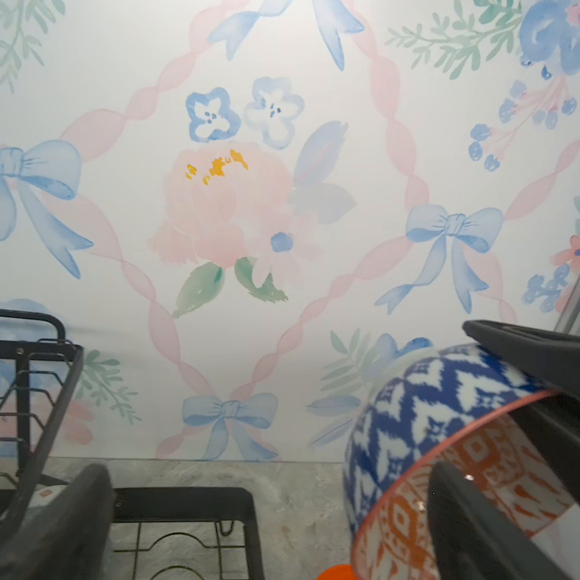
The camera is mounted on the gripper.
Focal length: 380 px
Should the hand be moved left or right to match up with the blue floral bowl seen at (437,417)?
right

